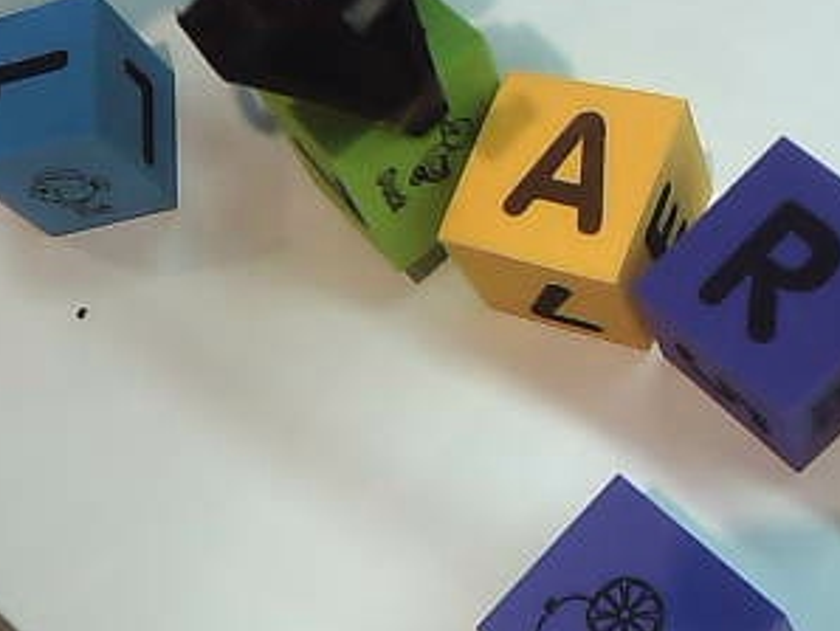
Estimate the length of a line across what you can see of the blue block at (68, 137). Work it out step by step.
Physical size ≈ 7.5 cm
Opposite edges: (60, 0), (74, 230)
Size in pixels = sqrt((74 - 60)^2 + (230 - 0)^2) = 230 px
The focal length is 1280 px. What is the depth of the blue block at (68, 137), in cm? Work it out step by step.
Distance from the camera = focal length * physical size / size in pixels = 1280 * 7.5 / 230 = 41.7 cm
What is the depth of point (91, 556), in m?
0.428
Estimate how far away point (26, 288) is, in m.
0.463
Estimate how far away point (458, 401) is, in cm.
39.0
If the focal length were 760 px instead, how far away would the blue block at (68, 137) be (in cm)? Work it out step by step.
Distance from the camera = focal length * physical size / size in pixels = 760 * 7.5 / 230 = 24.8 cm
